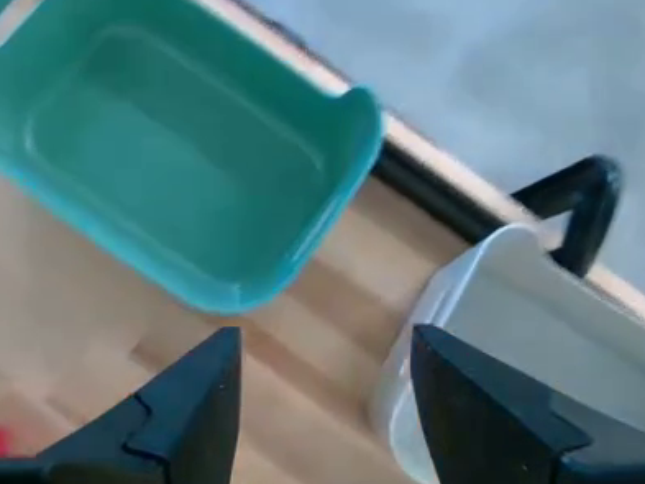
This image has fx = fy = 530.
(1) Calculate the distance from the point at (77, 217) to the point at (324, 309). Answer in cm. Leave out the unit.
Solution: 16.1
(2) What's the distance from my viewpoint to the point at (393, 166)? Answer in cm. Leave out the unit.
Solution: 34.6
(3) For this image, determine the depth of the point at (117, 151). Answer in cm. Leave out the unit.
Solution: 33.0
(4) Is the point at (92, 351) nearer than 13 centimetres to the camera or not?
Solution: no
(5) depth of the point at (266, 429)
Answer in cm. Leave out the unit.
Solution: 32.1
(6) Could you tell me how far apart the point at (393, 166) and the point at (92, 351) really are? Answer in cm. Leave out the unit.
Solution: 21.9
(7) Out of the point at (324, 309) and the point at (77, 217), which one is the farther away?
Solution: point at (324, 309)
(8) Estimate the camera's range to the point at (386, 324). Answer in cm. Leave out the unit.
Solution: 34.8
